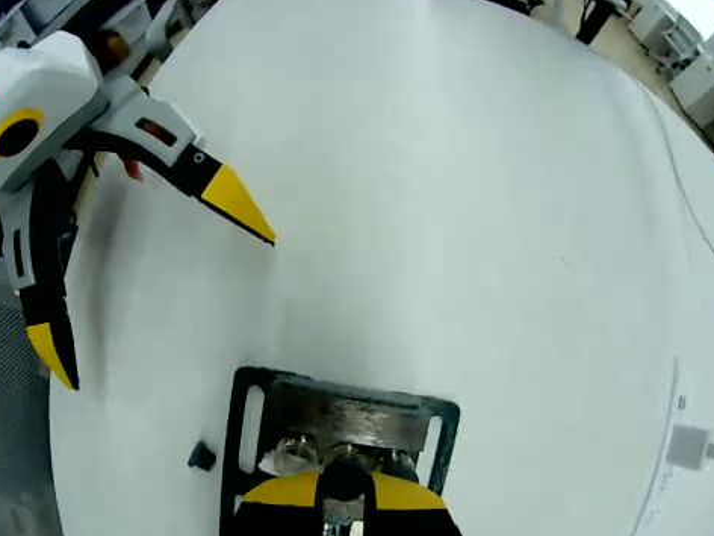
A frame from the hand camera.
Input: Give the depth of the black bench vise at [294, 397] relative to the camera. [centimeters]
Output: 13.5 centimeters or so.
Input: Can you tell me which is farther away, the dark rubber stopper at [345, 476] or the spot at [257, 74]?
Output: The spot at [257, 74] is further.
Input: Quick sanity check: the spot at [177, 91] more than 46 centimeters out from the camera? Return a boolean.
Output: False
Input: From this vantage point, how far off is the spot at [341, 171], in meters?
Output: It's roughly 0.215 meters from the lens.
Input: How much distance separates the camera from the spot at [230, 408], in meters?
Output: Estimated at 0.167 meters.
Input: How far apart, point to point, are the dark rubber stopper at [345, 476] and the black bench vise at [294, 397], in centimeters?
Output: I get 4.4 centimeters.
